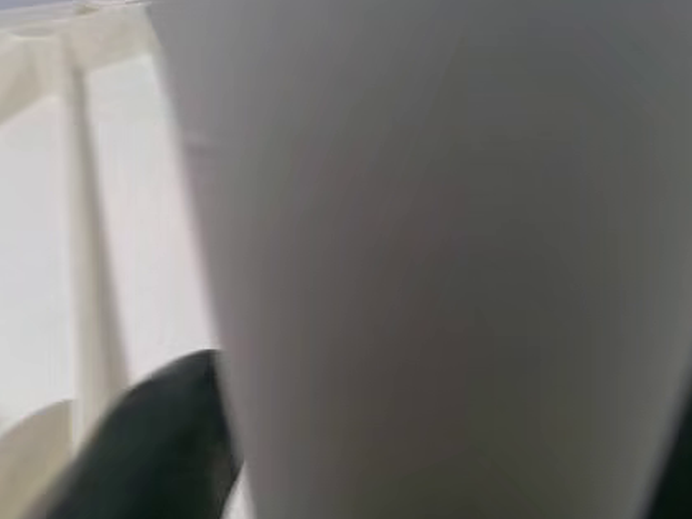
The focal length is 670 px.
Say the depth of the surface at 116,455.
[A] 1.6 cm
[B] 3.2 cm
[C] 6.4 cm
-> [C] 6.4 cm
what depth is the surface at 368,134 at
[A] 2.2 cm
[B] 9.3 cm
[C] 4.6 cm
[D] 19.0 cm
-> [C] 4.6 cm
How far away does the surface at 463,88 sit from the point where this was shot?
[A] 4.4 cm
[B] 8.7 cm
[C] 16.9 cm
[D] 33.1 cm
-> [A] 4.4 cm
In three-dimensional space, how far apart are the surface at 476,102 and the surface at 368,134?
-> 0.8 cm.
